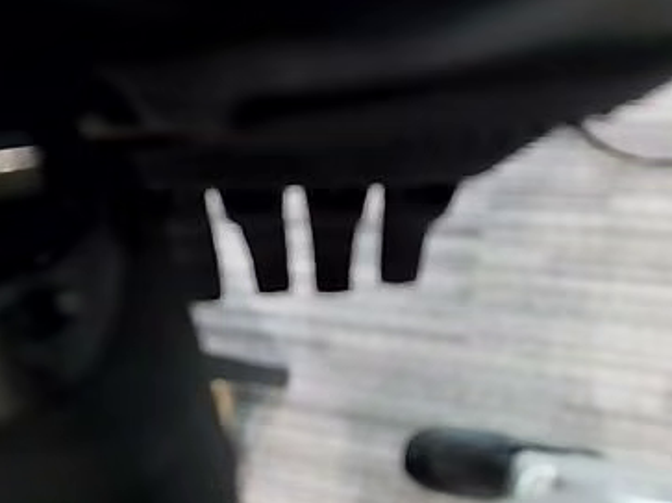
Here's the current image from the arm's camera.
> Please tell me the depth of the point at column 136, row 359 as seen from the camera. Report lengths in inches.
2.4 in
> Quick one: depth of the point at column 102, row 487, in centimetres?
5.8 cm
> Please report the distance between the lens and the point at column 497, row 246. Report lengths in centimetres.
57.6 cm
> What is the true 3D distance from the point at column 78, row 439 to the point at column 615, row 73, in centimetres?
6.4 cm
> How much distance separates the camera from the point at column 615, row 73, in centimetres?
5.5 cm
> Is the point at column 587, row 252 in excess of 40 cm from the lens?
yes
